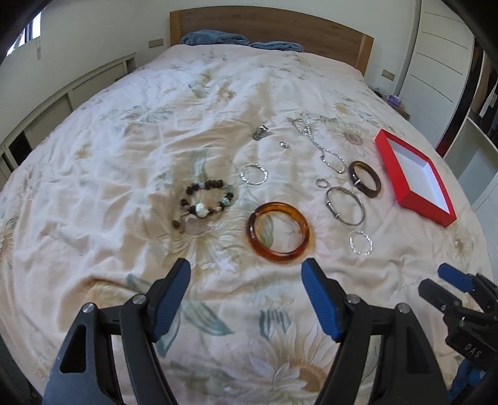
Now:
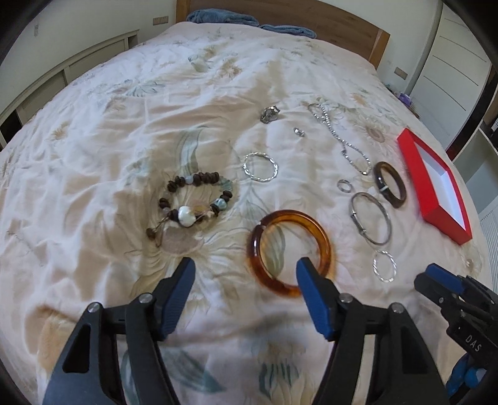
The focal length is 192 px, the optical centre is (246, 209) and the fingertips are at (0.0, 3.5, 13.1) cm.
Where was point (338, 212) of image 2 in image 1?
[316, 203]
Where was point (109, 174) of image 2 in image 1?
[139, 184]
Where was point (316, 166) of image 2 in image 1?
[298, 170]
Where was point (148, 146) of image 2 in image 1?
[169, 162]
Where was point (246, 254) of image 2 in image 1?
[245, 233]
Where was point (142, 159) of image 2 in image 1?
[166, 172]
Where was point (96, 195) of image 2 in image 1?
[132, 198]
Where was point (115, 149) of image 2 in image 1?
[141, 166]
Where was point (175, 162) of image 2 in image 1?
[190, 173]
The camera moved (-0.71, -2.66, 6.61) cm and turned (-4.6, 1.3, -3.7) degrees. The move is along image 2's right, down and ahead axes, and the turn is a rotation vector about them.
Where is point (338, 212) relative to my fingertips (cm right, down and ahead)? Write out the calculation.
In image 1: (316, 203)
Lens distortion: too large to triangulate
Estimated depth ≈ 19.0 cm
Right of the camera ≈ 10.0 cm
Down from the camera ≈ 0.3 cm
Offset = (right, down, depth) - fingertips = (10.0, 0.3, 19.0) - (0.0, 3.5, 13.1) = (10.0, -3.2, 5.9) cm
Between the fingers? no
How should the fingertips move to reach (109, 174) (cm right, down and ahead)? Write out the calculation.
In image 1: (139, 184)
Lens distortion: too large to triangulate
Estimated depth ≈ 15.6 cm
Right of the camera ≈ -14.0 cm
Down from the camera ≈ -3.6 cm
Offset = (right, down, depth) - fingertips = (-14.0, -3.6, 15.6) - (0.0, 3.5, 13.1) = (-14.0, -7.1, 2.5) cm
Between the fingers? no
